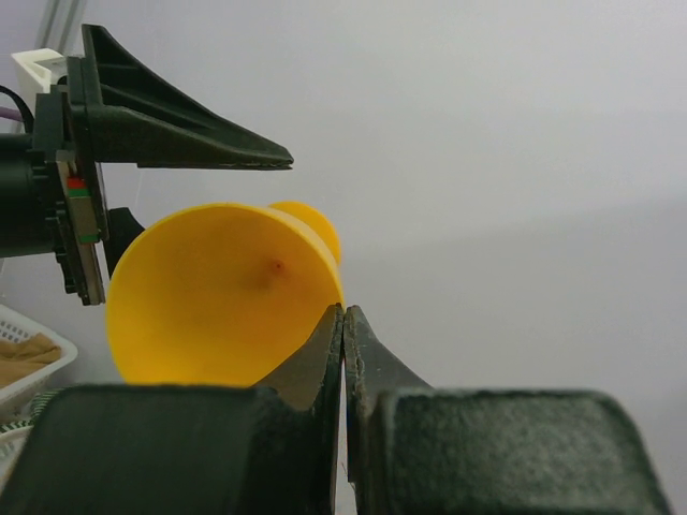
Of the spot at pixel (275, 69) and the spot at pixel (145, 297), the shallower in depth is the spot at pixel (145, 297).
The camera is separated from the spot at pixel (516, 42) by 19.9 inches.
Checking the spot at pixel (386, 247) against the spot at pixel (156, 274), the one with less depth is the spot at pixel (156, 274).
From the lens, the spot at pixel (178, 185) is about 24.2 inches away.
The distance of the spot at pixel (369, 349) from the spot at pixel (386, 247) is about 18.1 inches.
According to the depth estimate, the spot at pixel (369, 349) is 4.0 inches from the camera.
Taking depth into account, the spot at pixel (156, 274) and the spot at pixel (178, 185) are 20.1 inches apart.
